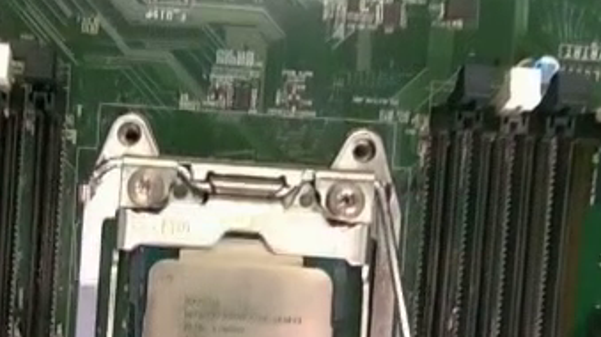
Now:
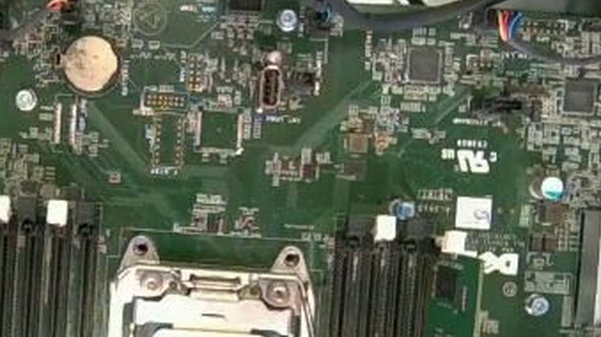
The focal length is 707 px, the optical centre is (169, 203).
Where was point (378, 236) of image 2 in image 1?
[510, 104]
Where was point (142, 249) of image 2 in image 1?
[132, 136]
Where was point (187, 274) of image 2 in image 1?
[201, 170]
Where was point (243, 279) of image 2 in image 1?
[291, 179]
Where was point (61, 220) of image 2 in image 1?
[0, 75]
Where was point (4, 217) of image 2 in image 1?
out of view
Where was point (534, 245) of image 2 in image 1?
out of view
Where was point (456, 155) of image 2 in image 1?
out of view
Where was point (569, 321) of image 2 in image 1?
out of view
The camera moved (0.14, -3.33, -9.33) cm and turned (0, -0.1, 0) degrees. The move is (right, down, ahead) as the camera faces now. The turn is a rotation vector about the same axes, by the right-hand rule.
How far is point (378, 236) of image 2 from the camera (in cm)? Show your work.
In image 1: (510, 104)
Lens distortion: small
Without the rotation = (510, 104) rotated by (0, 0.1, 0) degrees = (512, 104)
Disparity in x = 512 - 378 = 134 px
Pixels from centre = 512 - 169 = 343 px
Depth = (focal length · move right - pixels from centre · move ahead) / disparity = (707 · 0.14 - 343 · (-9.33)) / 134 = (98.98 - (-3200.19)) / 134 = 3299.17 / 134 = 24.6 cm
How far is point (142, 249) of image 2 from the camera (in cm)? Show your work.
In image 1: (132, 136)
Lens distortion: small
Without the rotation = (132, 136) rotated by (0, 0.1, 0) degrees = (133, 136)
Disparity in y = 136 - 249 = -113 px
Pixels from centre = 136 - 203 = -67 px
Depth = (focal length · move down - pixels from centre · move ahead) / disparity = (707 · (-3.33) - (-67) · (-9.33)) / (-113) = (-2354.31 - 625.11) / (-113) = -2979.42 / (-113) = 26.4 cm
